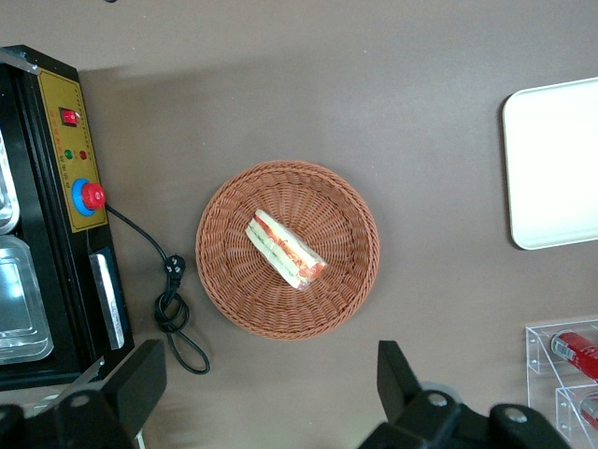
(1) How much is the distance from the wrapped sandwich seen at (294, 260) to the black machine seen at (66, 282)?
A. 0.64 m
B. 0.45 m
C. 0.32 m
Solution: C
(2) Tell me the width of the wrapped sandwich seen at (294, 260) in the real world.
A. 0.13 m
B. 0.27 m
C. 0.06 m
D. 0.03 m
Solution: C
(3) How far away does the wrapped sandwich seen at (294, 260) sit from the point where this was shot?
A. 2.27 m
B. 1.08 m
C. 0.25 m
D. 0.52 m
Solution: D
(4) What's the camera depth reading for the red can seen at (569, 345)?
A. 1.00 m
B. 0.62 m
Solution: B
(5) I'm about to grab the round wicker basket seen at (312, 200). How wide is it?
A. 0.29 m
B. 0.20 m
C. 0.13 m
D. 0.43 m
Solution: A
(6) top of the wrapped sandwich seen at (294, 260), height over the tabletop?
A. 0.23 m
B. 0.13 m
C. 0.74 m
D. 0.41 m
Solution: B
